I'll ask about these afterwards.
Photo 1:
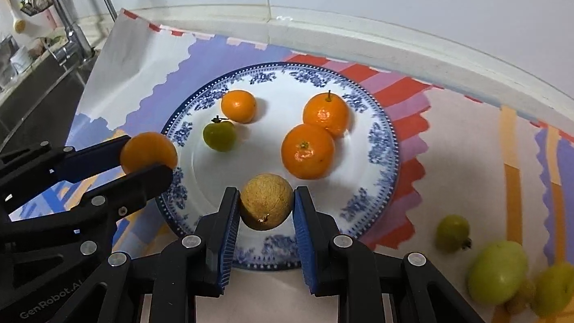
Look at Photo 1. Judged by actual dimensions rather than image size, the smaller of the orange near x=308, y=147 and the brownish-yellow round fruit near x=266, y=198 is the brownish-yellow round fruit.
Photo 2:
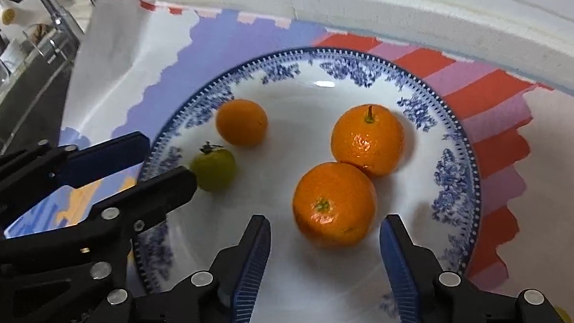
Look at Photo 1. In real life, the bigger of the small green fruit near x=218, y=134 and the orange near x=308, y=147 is the orange.
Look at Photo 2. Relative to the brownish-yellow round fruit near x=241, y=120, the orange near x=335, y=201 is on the right in the image.
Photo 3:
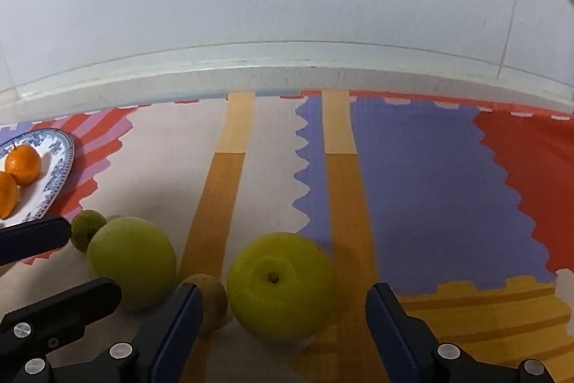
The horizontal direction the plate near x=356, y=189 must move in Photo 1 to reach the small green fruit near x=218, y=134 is left.
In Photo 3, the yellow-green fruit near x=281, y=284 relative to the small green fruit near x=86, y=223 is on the right.
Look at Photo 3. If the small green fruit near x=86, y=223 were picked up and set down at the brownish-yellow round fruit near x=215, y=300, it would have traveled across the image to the right.
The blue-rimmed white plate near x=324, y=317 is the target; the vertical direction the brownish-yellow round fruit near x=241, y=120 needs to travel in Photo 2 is down.
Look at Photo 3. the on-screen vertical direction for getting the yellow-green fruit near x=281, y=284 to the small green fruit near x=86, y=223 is up
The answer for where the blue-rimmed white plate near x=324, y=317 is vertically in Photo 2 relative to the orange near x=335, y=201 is down.
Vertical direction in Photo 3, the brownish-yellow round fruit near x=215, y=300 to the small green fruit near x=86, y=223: up.
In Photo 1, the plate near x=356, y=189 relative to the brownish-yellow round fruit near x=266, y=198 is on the right.
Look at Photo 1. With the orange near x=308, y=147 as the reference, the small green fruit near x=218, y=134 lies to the left in the picture.
